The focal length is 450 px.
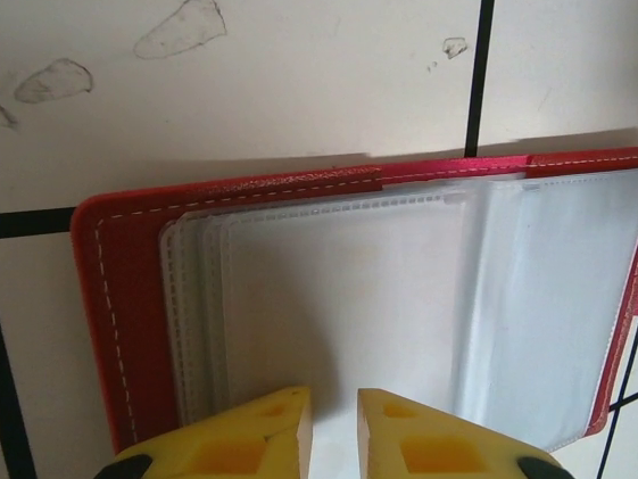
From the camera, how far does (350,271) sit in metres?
0.092

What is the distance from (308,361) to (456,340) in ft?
0.138

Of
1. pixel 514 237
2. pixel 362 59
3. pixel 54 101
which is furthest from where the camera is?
pixel 514 237

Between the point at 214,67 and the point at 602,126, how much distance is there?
11.0cm

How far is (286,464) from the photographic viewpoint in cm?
6.2

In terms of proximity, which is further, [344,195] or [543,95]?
[543,95]

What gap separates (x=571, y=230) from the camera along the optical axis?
0.122 metres

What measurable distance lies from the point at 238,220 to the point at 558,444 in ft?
0.471

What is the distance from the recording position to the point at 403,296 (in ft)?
0.330

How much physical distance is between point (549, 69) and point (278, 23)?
7.2 cm

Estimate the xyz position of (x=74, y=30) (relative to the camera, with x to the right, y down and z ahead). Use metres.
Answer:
(-0.036, -0.031, 0.066)

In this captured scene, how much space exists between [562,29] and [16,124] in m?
0.118

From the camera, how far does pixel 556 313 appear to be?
13.0 centimetres

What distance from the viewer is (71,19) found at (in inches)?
2.59

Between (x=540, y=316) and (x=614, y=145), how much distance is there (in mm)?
56

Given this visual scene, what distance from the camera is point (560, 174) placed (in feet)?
0.381

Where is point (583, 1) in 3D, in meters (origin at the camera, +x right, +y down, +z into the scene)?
(0.066, -0.059, 0.110)

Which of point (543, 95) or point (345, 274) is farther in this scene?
point (543, 95)

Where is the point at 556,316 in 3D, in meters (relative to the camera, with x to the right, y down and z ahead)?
(0.070, 0.023, 0.130)

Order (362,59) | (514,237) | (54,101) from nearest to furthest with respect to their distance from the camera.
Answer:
(54,101) → (362,59) → (514,237)

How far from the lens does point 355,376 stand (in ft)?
0.330

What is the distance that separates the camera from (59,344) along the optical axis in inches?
3.06

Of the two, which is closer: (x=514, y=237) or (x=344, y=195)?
(x=344, y=195)
